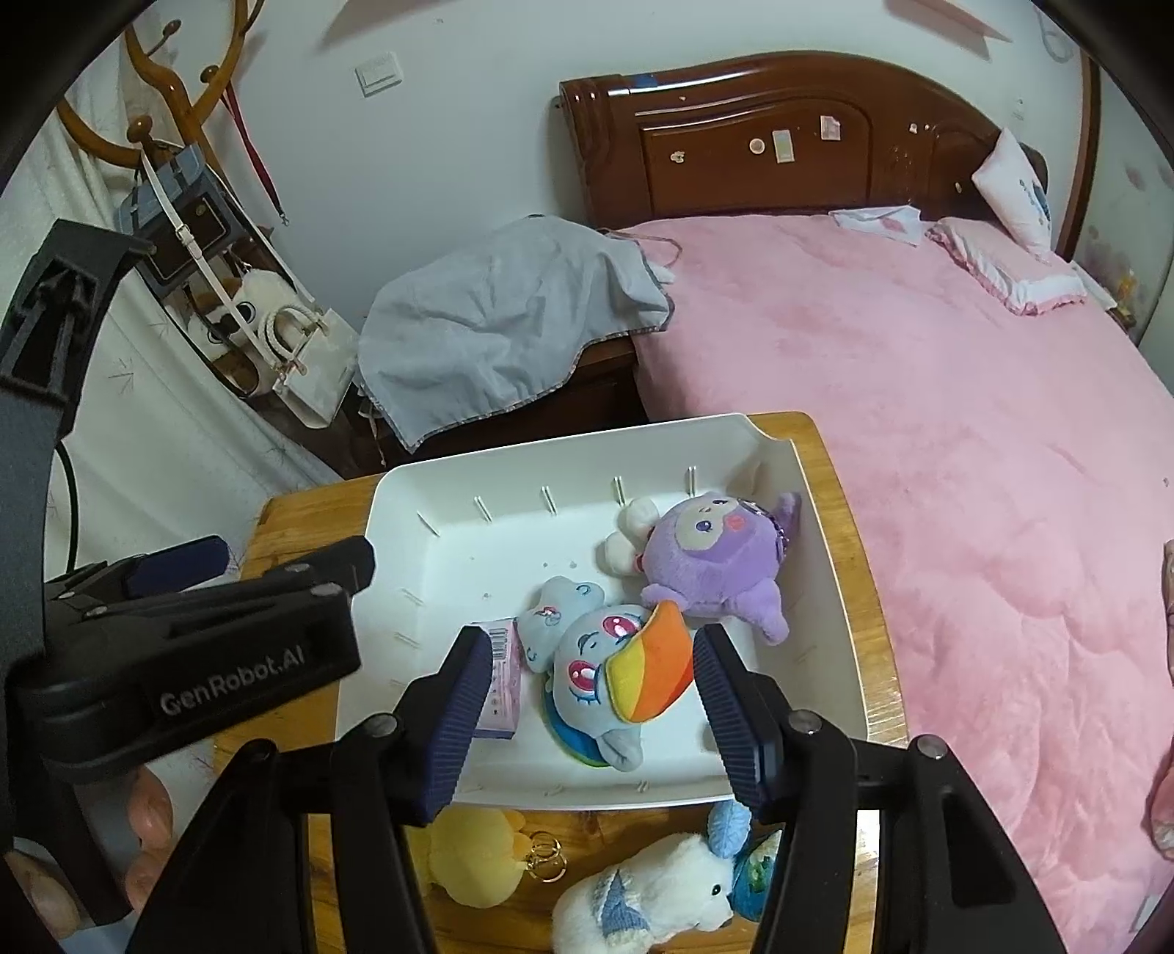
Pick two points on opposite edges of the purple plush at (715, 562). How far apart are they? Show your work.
Real span ≈ 8.9 cm
Opposite edges: (642, 556), (779, 568)
Span in the image = √((779 − 642)² + (568 − 556)²) = 138 px
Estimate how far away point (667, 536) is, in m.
0.284
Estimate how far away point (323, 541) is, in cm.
40.4
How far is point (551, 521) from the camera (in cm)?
37.0
